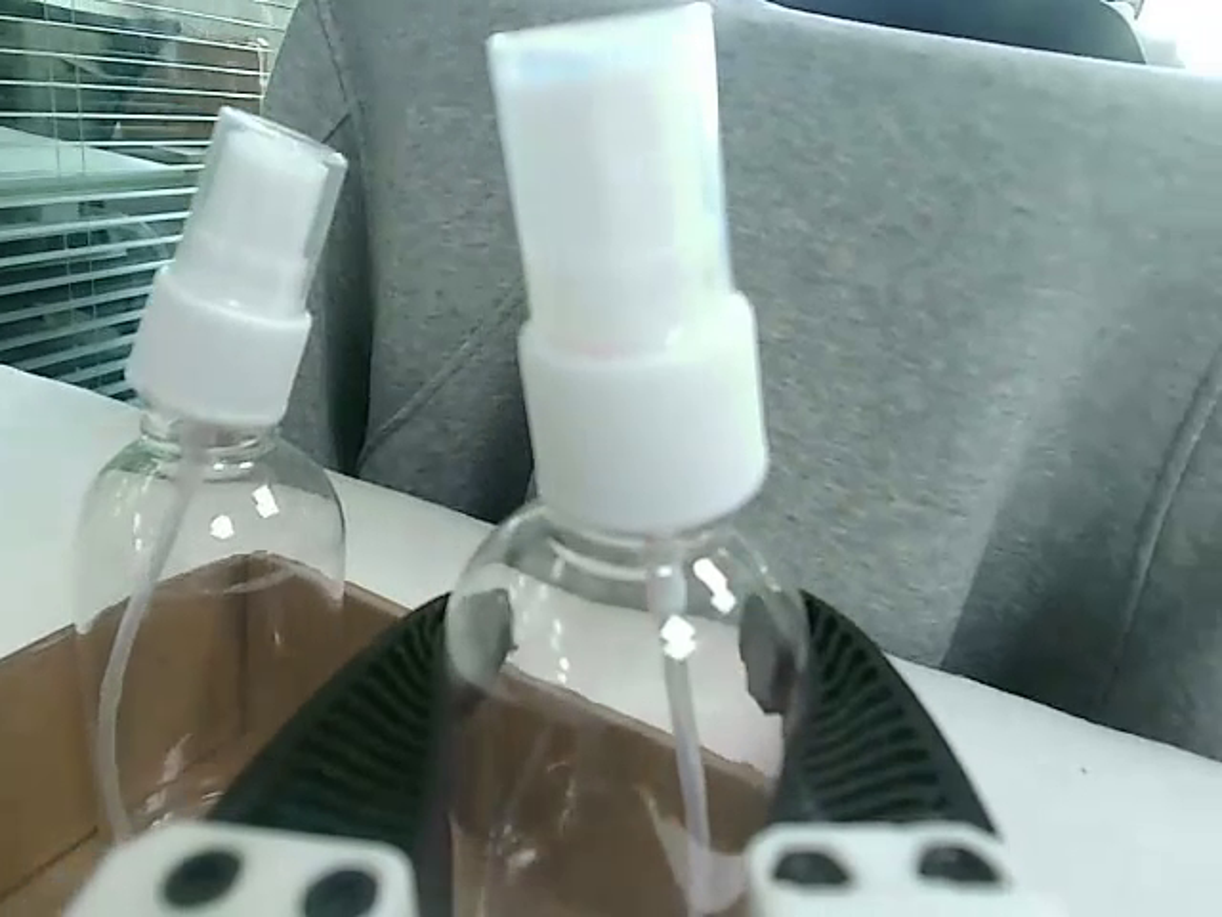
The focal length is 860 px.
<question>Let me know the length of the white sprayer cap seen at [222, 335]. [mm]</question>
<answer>Approx. 47 millimetres</answer>
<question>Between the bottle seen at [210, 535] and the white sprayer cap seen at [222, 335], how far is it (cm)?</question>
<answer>Approx. 3.6 centimetres</answer>
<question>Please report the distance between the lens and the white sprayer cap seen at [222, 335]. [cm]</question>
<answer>Approx. 13.2 centimetres</answer>
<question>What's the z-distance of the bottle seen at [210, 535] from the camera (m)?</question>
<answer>Approx. 0.147 metres</answer>
